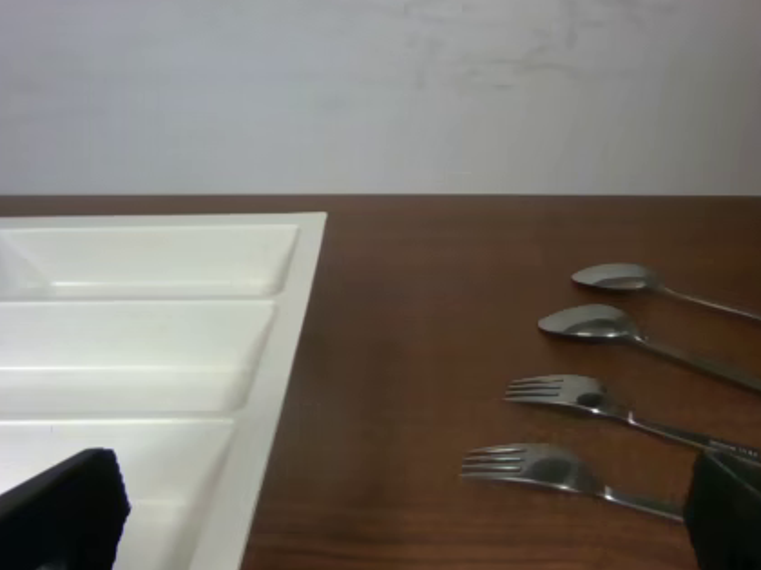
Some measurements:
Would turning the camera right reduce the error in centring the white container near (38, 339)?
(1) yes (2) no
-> 2
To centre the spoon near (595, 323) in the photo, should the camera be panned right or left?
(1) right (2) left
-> 1
